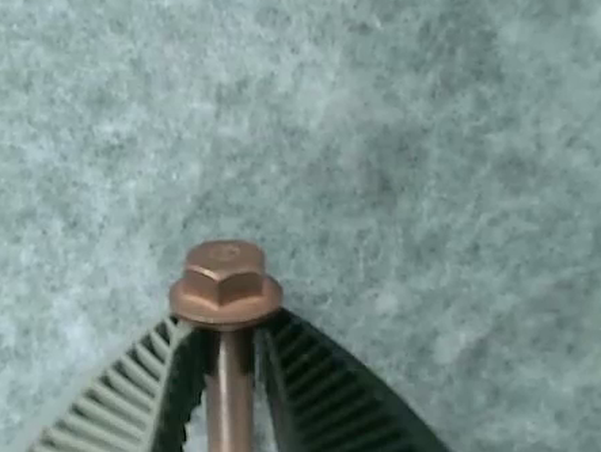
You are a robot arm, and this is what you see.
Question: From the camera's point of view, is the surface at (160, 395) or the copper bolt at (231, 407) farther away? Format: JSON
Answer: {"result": "copper bolt at (231, 407)"}

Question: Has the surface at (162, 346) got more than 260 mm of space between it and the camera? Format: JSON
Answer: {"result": false}

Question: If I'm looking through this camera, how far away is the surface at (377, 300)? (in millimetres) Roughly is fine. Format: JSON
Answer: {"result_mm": 128}

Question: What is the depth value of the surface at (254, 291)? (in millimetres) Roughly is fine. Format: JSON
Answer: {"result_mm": 113}

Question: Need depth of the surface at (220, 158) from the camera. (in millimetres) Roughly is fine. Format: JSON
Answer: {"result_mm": 123}

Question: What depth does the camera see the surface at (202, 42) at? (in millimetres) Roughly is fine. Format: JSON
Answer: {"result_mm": 119}

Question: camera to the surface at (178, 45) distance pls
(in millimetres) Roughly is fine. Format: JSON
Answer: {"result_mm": 119}

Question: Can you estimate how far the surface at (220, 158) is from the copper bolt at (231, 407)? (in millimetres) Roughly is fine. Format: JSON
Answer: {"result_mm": 50}

